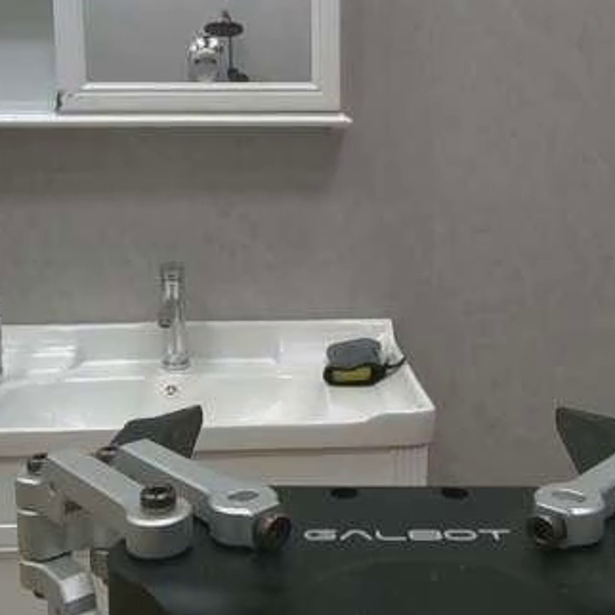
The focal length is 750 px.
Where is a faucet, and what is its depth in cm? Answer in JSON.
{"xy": [176, 360], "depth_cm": 136.0}
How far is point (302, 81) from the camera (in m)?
1.324
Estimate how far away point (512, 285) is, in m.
1.477
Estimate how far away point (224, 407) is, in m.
1.309
